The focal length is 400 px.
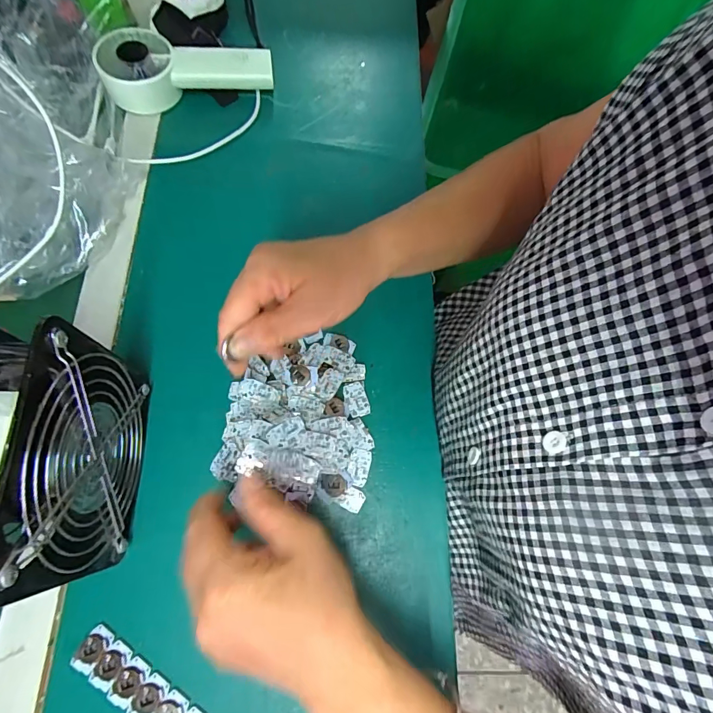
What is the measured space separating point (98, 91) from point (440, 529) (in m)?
0.548

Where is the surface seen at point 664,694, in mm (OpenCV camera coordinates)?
(124, 136, 163)

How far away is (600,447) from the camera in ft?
0.669

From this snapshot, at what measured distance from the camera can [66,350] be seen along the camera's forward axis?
238 millimetres

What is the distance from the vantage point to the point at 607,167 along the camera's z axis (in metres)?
0.221

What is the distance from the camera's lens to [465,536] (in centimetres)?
33.0

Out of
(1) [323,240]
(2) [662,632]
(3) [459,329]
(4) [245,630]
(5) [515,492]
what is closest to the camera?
(2) [662,632]

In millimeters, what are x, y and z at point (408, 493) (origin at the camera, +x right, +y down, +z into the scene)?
(44, 116, 343)

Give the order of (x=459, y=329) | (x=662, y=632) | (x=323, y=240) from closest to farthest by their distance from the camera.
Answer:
1. (x=662, y=632)
2. (x=323, y=240)
3. (x=459, y=329)

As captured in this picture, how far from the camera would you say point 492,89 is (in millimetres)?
938

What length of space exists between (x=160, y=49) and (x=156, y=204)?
169 millimetres

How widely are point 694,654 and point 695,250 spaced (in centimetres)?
16.4

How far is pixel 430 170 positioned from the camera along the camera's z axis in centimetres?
48.2

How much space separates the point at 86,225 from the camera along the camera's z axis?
369mm

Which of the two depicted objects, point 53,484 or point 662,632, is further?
point 53,484

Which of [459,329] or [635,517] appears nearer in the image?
[635,517]

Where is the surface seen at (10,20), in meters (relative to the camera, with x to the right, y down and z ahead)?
(-0.374, -0.363, 0.437)

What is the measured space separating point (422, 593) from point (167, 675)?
19.8 cm

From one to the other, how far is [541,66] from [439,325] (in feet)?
2.866

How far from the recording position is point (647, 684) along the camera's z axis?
0.550ft

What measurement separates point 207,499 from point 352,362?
17.3 cm

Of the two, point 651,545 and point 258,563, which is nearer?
point 651,545

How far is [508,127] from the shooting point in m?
1.023
